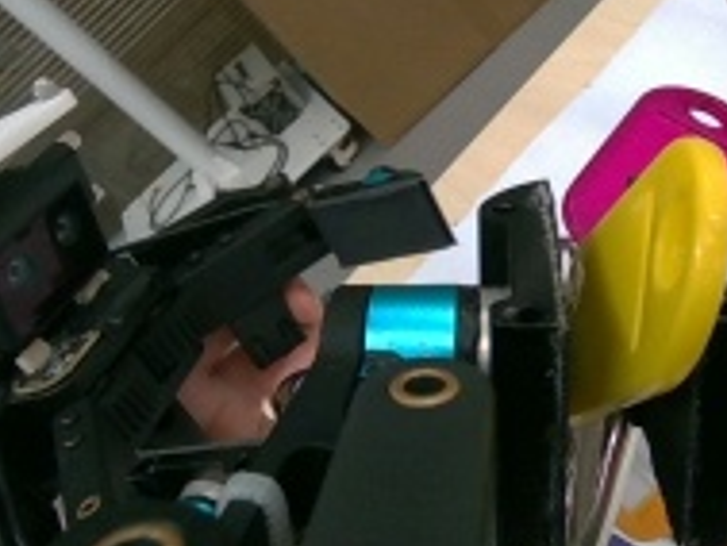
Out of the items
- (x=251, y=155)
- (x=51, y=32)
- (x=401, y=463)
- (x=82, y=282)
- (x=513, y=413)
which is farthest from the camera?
(x=251, y=155)

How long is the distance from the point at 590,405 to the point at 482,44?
1987 millimetres

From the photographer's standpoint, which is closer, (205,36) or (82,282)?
(82,282)

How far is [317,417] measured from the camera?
7.9 cm

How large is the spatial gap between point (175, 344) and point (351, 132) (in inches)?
72.90

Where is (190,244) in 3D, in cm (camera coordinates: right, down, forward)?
(-5.1, -0.9, 26.3)

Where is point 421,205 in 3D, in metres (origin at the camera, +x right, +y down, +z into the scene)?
(0.017, -0.020, 0.242)

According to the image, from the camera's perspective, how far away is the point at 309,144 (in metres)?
2.039

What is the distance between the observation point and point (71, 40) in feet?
6.031

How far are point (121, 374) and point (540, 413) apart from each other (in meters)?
0.159

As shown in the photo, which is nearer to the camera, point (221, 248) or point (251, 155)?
point (221, 248)

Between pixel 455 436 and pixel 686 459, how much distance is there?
0.037 m

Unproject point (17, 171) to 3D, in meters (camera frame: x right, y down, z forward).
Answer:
(-0.089, -0.027, 0.236)

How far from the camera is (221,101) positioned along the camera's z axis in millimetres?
2236

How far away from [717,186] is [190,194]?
2.253 meters

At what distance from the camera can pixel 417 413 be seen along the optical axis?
6.7 centimetres

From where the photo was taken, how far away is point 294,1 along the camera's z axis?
1800 mm

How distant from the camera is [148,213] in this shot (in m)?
2.375

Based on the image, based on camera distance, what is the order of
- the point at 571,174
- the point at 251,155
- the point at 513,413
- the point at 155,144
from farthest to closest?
the point at 155,144
the point at 251,155
the point at 571,174
the point at 513,413

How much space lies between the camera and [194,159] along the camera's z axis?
212.1cm

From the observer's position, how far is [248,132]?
219.9 cm

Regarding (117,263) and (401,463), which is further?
(117,263)

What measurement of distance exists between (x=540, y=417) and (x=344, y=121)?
77.33 inches
